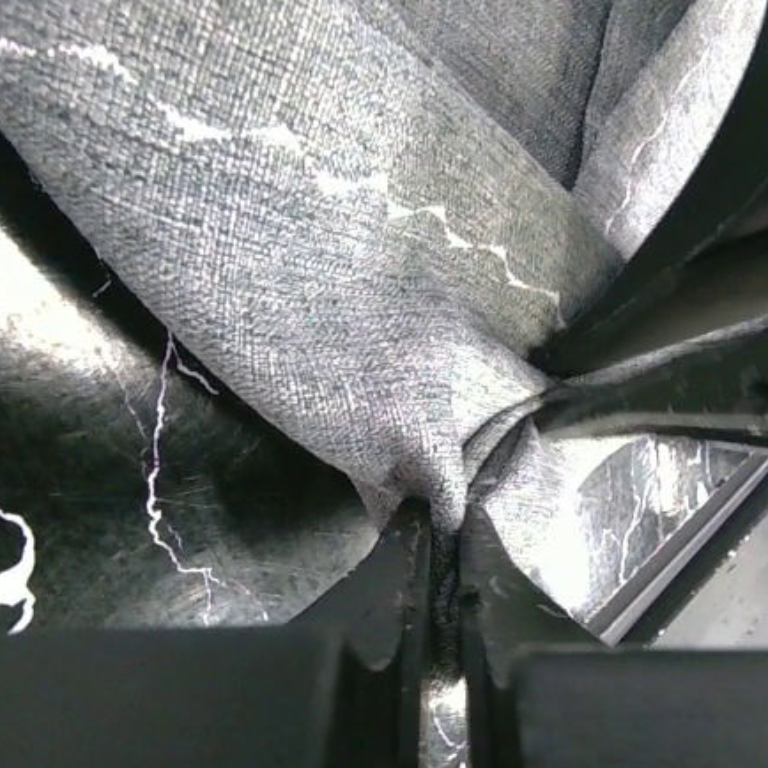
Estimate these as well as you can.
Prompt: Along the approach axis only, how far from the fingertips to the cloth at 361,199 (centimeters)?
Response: About 3.7 centimeters along the axis.

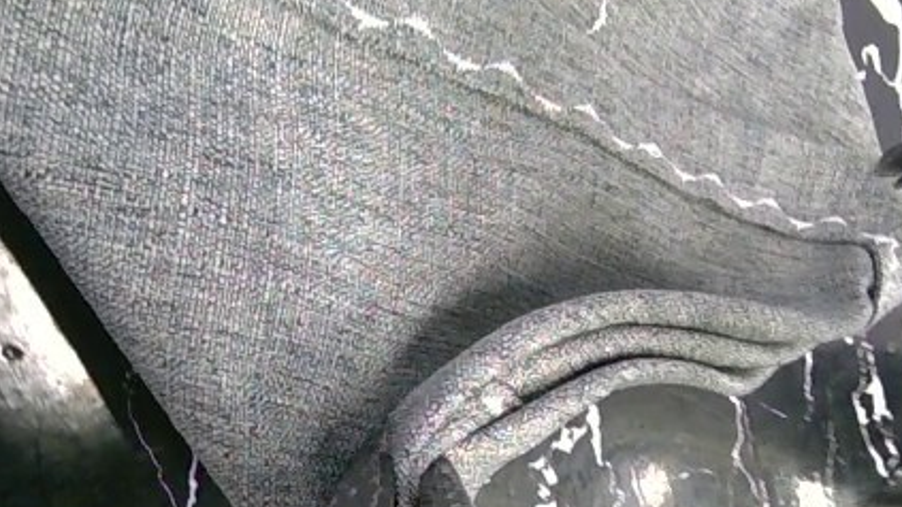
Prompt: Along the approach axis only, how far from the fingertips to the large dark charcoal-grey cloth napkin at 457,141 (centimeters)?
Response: About 6.6 centimeters along the axis.

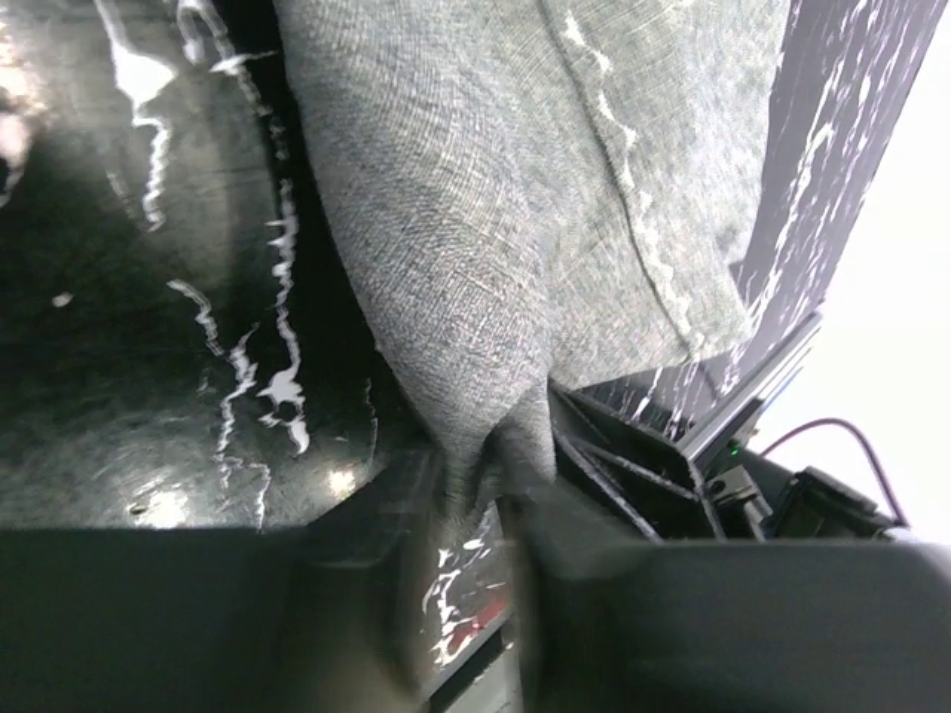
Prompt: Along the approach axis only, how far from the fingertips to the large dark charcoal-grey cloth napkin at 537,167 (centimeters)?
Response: About 6.5 centimeters along the axis.

